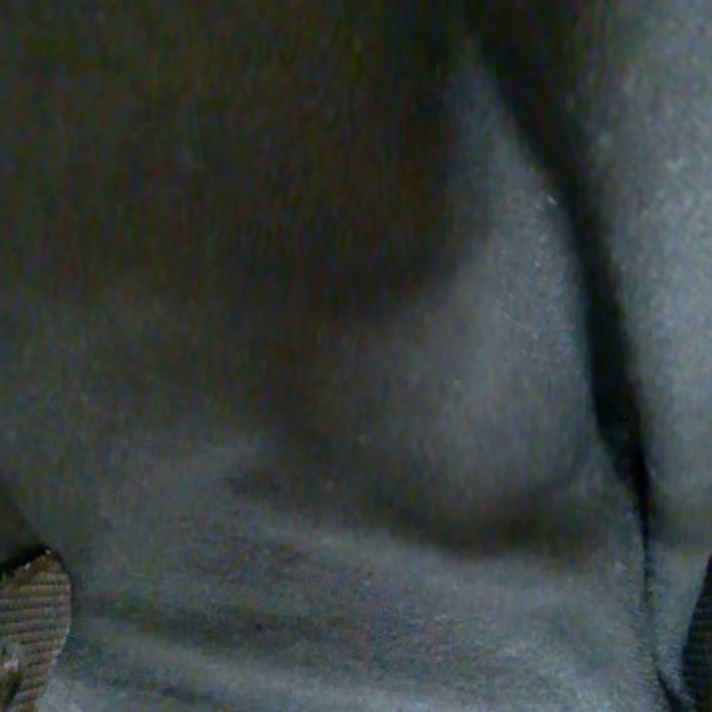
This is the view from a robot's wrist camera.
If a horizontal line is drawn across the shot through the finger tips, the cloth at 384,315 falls above it.
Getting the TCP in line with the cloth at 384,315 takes 0.002 metres to the right and 0.042 metres up.
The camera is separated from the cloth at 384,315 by 0.079 metres.
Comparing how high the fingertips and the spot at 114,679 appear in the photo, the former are higher.
